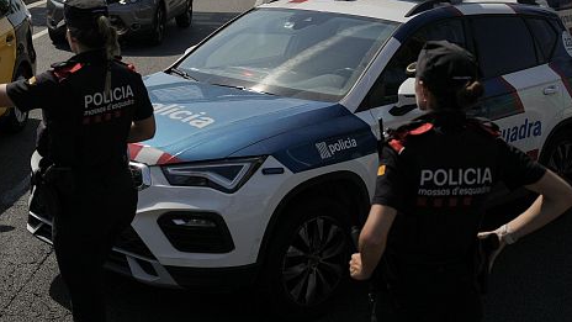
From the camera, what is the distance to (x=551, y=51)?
7.01m

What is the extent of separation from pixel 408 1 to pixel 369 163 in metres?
1.64

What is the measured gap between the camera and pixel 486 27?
6.49 m

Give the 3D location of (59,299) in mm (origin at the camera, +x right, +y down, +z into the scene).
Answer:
(-1267, 774, 5216)

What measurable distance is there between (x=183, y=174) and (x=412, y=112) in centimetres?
148

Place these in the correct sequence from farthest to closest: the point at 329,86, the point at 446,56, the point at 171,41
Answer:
1. the point at 171,41
2. the point at 329,86
3. the point at 446,56

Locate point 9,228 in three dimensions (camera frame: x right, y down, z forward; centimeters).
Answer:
(-189, 46, 634)

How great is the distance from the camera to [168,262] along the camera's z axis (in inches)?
184

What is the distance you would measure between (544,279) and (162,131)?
255 cm

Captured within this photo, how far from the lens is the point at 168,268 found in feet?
15.4

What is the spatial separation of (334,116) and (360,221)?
61 cm

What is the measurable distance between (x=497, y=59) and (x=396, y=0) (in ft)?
2.61

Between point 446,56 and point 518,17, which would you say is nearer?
point 446,56

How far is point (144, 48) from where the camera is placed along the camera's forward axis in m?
15.0

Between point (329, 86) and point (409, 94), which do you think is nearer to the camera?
point (409, 94)

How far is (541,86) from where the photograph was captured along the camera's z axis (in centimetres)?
668

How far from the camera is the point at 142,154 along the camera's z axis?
486 centimetres

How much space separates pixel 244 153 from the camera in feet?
15.7

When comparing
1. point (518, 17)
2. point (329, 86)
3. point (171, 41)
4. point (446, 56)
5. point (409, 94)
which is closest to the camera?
point (446, 56)

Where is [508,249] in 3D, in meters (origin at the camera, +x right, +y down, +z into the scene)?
(1.50, 0.60, 6.48)

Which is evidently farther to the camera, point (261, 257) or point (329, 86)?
point (329, 86)

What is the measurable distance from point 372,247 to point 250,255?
1755 millimetres

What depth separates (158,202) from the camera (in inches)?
185
